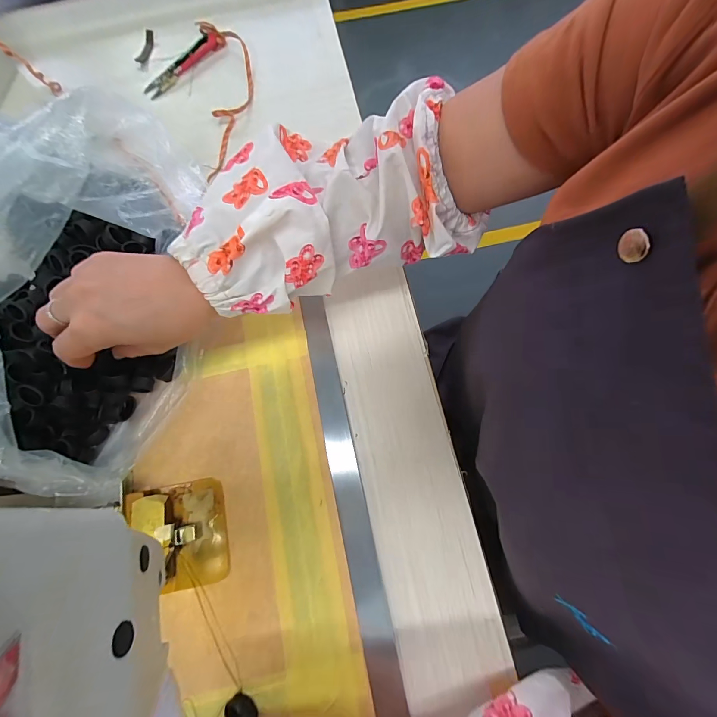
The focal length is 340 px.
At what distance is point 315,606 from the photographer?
0.25 m

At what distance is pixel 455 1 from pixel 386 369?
2334mm

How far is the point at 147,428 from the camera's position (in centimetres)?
26.7

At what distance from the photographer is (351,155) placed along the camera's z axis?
0.754ft

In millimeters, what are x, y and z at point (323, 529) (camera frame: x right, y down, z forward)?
(-26, 130, 260)

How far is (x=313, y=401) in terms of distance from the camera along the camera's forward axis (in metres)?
0.29

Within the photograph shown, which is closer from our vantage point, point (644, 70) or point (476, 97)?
point (644, 70)

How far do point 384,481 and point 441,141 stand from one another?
0.25 metres

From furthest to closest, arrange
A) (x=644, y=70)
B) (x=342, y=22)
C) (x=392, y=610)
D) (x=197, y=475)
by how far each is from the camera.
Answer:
(x=342, y=22), (x=197, y=475), (x=392, y=610), (x=644, y=70)

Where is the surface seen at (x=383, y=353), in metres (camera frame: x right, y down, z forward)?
(0.022, -0.005, 0.301)

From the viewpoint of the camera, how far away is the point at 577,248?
0.15m

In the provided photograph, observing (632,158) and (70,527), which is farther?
(632,158)

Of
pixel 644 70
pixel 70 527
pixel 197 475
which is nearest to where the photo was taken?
pixel 70 527

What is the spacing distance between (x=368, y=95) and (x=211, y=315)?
1713 millimetres

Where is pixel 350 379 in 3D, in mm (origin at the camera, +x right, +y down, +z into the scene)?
(-7, 18, 296)

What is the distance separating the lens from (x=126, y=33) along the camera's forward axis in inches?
15.89

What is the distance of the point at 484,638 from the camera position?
239 mm

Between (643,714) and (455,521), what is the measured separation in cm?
12.6

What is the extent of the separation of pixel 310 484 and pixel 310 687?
12.8 centimetres

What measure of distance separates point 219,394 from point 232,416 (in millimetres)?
23

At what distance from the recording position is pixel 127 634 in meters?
0.13

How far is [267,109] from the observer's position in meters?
0.38

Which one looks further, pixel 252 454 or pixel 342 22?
pixel 342 22
